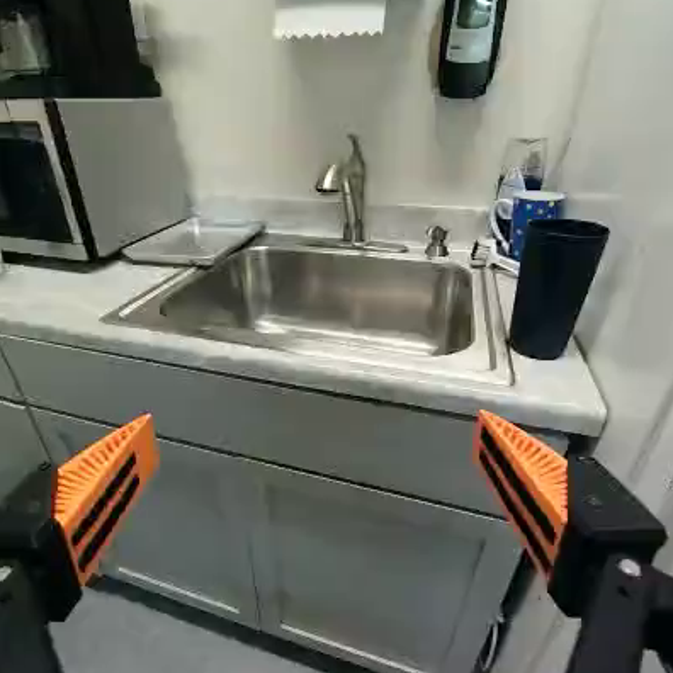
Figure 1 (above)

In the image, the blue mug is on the right.
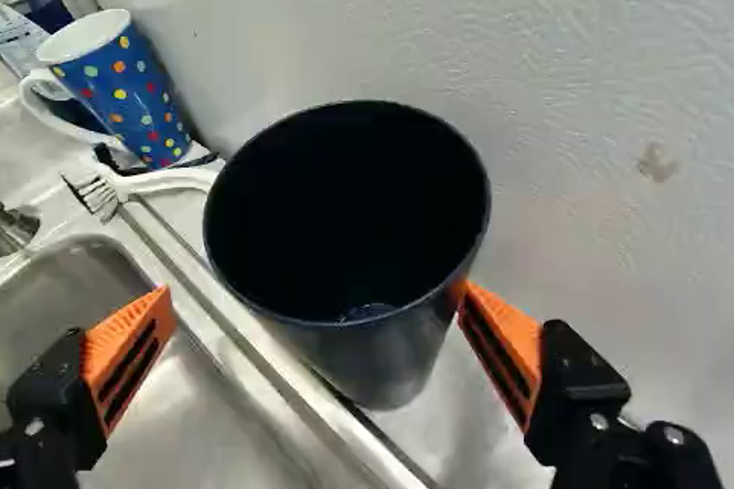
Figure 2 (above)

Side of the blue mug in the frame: left.
